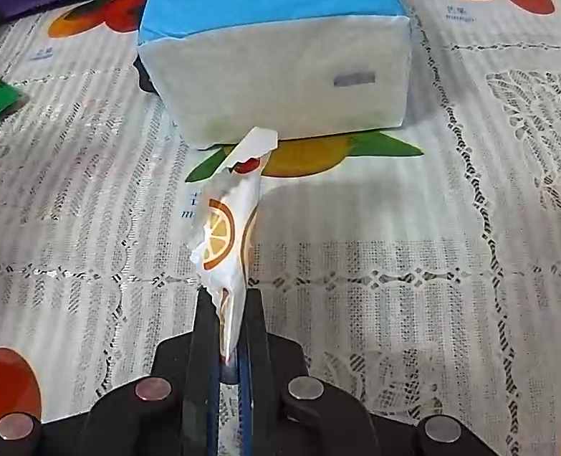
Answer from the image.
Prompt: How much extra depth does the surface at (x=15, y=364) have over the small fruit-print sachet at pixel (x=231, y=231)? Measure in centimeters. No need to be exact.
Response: 3 cm

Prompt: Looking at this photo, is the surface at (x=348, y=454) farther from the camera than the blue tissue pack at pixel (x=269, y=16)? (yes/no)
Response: no

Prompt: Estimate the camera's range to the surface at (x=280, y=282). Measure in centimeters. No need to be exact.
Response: 14 cm

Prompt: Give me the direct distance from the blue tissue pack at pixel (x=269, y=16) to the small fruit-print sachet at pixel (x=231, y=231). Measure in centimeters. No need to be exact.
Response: 7 cm

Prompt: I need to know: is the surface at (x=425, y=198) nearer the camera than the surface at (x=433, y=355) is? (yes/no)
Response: no

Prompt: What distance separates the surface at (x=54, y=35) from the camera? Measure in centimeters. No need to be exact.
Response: 24 cm

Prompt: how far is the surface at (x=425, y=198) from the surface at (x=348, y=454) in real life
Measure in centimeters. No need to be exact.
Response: 11 cm

